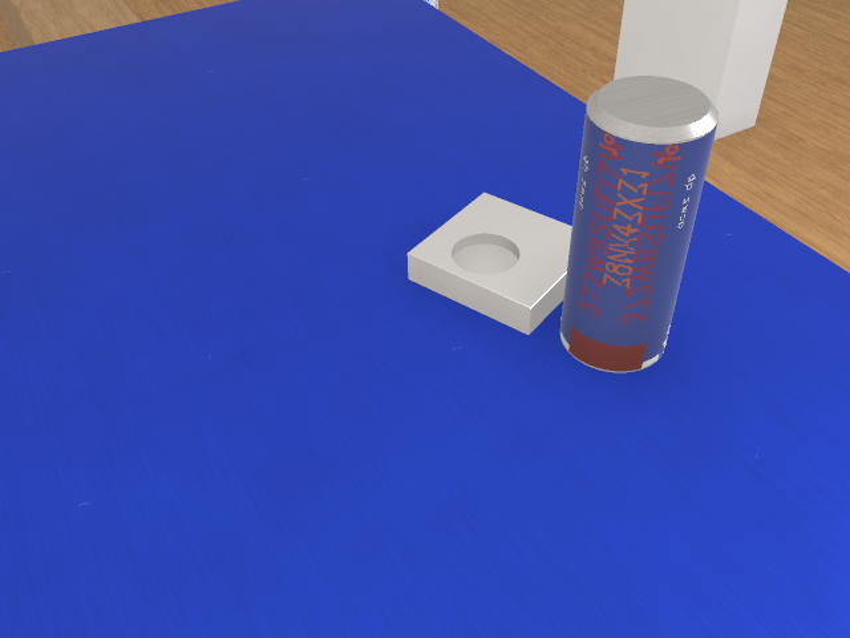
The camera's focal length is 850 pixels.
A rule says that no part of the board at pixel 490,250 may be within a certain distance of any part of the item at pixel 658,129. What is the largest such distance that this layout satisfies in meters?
approx. 0.010 m
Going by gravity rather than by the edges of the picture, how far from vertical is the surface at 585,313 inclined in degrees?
approx. 0°
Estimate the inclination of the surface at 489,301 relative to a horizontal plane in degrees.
approx. 90°
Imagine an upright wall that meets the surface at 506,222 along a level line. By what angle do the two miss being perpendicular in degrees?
approx. 0°
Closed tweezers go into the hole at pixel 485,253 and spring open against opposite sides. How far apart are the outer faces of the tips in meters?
approx. 0.037 m
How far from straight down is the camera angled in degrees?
approx. 49°
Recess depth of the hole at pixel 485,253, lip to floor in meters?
approx. 0.007 m
